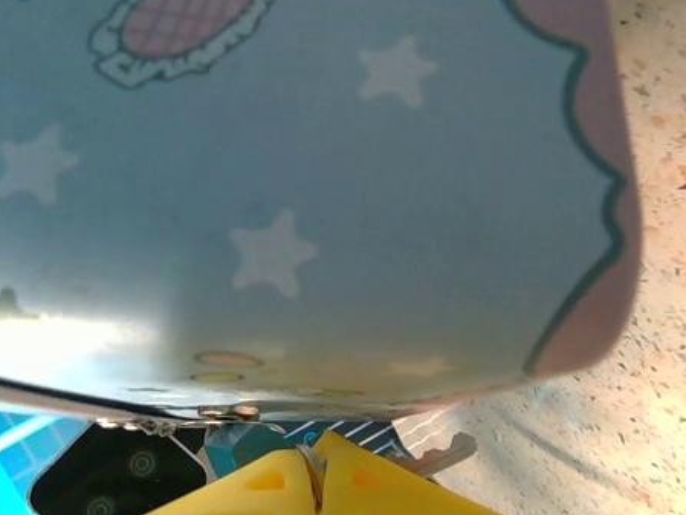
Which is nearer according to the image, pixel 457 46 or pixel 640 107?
pixel 457 46

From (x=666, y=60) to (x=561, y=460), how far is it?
0.617 feet

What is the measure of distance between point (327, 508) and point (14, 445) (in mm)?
699

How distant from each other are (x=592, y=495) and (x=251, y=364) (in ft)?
0.754

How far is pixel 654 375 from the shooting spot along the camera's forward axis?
16.1 centimetres

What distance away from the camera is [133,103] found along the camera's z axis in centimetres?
5.0

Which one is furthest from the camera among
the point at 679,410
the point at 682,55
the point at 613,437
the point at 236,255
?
the point at 613,437

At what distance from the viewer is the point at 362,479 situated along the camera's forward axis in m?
0.079

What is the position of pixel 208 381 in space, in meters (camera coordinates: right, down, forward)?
(-0.014, 0.012, 0.060)

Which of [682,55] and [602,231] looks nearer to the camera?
[602,231]

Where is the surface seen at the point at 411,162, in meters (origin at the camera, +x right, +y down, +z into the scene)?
(0.006, -0.008, 0.052)

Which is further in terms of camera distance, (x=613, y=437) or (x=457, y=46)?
(x=613, y=437)

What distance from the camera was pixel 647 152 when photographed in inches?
4.87

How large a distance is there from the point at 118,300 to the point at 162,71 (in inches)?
0.79

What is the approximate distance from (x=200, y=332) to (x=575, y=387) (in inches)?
7.24

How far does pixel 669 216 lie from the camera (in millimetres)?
127

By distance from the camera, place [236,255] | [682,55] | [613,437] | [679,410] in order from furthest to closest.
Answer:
[613,437] → [679,410] → [682,55] → [236,255]

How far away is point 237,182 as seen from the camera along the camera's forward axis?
0.051m

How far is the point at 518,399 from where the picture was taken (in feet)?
0.863

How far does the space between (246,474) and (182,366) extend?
3.1 cm

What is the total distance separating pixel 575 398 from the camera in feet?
0.694

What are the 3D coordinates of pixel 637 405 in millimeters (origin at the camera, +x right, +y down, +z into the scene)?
(85, 43, 176)

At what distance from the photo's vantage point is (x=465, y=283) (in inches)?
2.06
